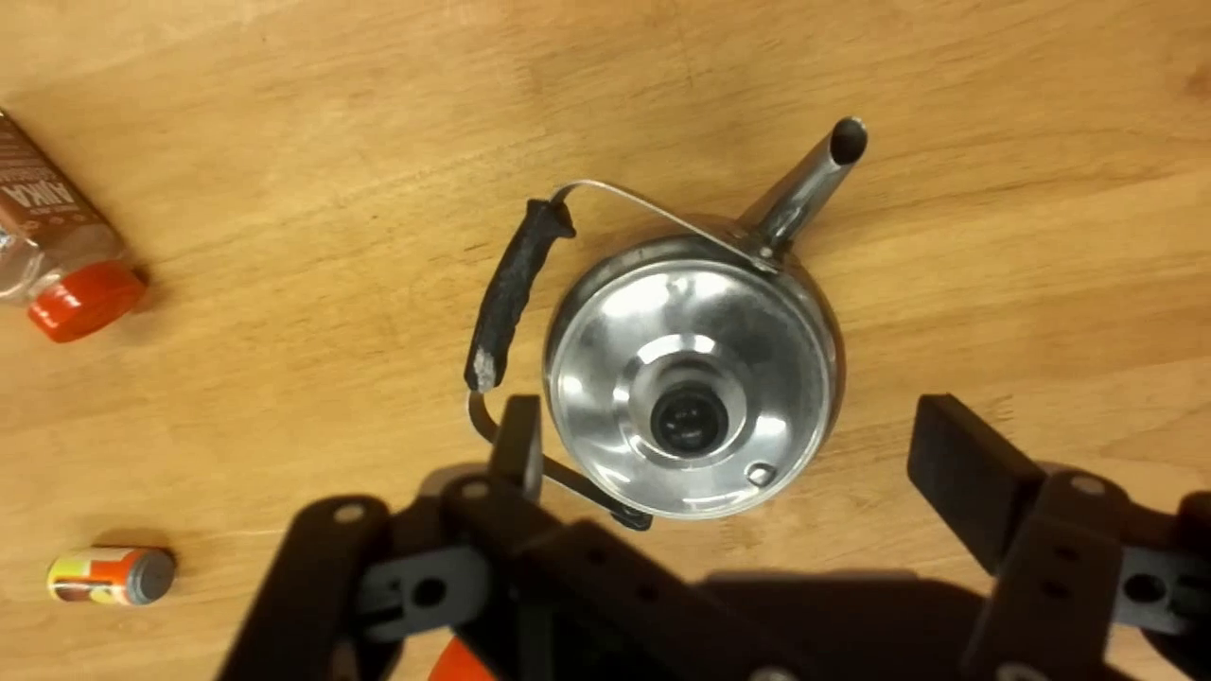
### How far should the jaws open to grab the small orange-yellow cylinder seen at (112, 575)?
3.1 cm

